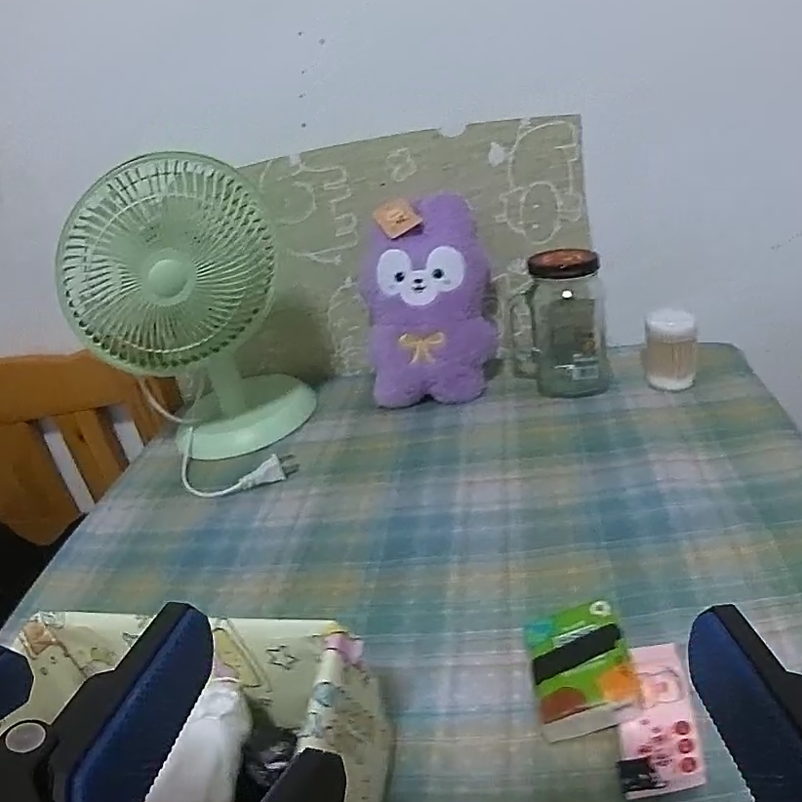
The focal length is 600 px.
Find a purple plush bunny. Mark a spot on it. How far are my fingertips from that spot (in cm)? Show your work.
Where the fingertips would meet: pixel (453, 608), depth ~ 12.9 cm
Purple plush bunny: pixel (423, 282), depth ~ 59.4 cm
Forward = object depth - fingertip depth = 59.4 - 12.9 = 46.5 cm
Right of the fingertips ~ -2.6 cm
Down from the fingertips ~ -19.8 cm
Straight-line distance = sqrt(forward**2 + right**2 + down**2) = sqrt(46.5**2 + (-2.6)**2 + (-19.8)**2) = 50.6 cm
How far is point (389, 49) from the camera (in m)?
0.54
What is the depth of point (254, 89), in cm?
56.9
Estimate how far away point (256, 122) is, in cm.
59.0
